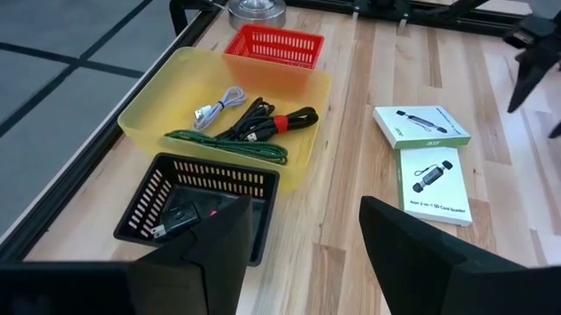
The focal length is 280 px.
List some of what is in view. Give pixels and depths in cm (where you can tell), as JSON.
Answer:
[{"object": "silver cable", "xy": [219, 105]}, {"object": "red tie", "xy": [281, 123]}, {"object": "yellow bin", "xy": [149, 108], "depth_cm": 41.3}]

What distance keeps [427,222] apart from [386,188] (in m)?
0.065

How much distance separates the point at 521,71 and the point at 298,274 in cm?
38.3

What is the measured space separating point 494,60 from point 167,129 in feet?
2.104

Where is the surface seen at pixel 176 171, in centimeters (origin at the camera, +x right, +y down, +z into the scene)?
(-13.3, 1.4, 35.8)

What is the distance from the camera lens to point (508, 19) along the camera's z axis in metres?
0.646

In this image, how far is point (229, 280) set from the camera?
7.6 cm

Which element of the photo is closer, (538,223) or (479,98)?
(538,223)

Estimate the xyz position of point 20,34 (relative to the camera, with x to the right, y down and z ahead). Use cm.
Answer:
(-196.9, -94.6, 211.9)

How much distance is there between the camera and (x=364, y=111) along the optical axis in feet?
1.555

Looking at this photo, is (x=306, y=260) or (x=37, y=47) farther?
(x=37, y=47)

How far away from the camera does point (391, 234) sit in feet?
0.265

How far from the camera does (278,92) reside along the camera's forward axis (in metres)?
0.477

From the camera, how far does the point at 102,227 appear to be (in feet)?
1.126

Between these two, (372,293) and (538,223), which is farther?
(538,223)

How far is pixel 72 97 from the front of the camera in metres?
1.728

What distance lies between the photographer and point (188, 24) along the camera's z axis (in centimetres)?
59.2

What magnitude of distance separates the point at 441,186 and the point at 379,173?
7.9 cm
